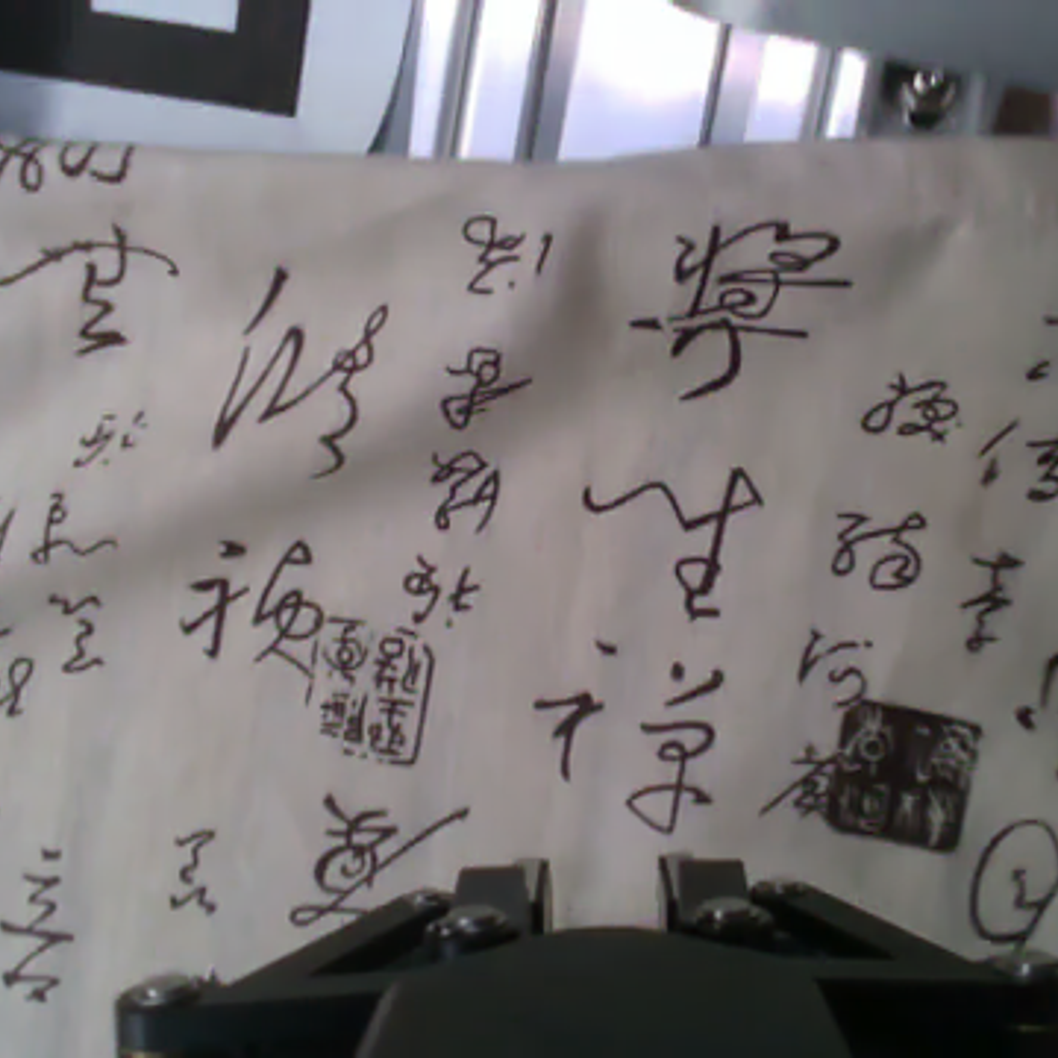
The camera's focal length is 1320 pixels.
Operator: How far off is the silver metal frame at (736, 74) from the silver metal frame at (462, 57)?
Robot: 6.0 cm
